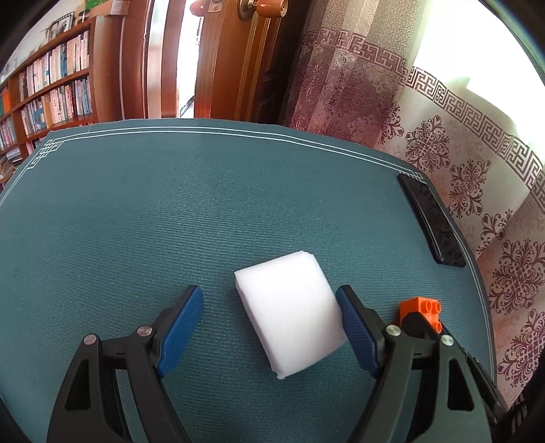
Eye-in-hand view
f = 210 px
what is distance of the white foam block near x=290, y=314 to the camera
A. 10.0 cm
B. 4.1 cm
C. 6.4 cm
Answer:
A. 10.0 cm
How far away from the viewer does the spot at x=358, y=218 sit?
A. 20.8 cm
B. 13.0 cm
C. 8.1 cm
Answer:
A. 20.8 cm
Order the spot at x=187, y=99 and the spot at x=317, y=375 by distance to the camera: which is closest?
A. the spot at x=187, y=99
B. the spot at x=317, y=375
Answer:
B. the spot at x=317, y=375
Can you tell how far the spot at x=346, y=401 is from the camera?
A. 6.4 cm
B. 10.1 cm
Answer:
B. 10.1 cm
